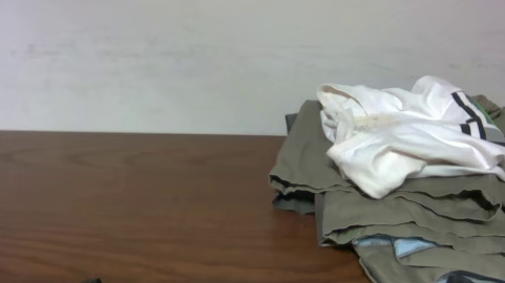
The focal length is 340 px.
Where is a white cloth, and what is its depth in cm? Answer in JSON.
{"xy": [405, 134], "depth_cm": 35.8}
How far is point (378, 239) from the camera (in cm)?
32.8
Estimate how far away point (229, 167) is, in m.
0.522
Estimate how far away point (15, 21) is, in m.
0.544
